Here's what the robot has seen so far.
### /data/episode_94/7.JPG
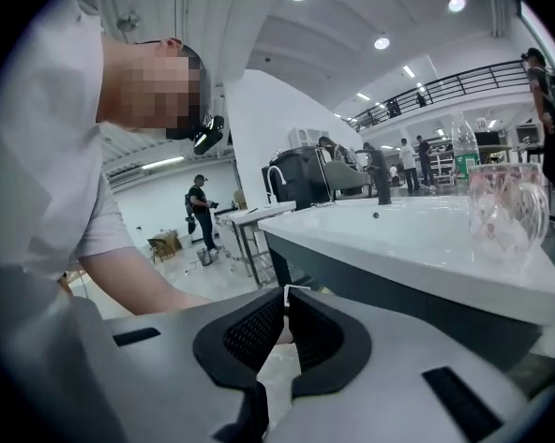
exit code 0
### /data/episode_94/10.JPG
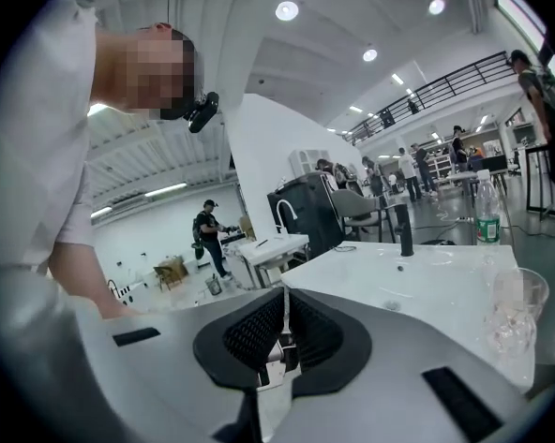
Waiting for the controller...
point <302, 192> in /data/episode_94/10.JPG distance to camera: 1.42 m
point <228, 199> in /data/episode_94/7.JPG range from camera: 4.32 m
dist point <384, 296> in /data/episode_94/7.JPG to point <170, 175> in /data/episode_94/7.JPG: 5.16 m
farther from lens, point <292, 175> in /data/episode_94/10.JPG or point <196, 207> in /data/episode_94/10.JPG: point <196, 207> in /data/episode_94/10.JPG
